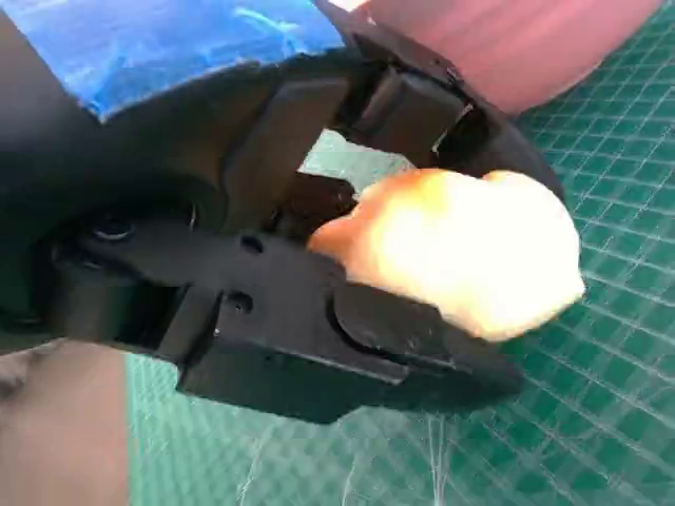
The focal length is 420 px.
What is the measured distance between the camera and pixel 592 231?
0.135 meters

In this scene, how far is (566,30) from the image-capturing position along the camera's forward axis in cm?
11.6

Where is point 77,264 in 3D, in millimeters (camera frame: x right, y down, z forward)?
(-35, 1, 56)

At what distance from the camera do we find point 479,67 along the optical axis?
0.414 feet

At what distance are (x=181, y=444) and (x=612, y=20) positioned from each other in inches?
9.66

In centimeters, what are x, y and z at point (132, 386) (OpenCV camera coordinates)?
(-13.8, 8.9, 27.9)

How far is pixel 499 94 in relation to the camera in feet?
0.444

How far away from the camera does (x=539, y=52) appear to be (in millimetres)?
122

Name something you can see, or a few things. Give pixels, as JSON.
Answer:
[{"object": "roll", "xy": [464, 254]}]

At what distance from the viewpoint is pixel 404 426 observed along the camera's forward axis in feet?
0.449

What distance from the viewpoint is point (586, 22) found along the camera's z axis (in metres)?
0.115

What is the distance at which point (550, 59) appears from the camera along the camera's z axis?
0.124 m
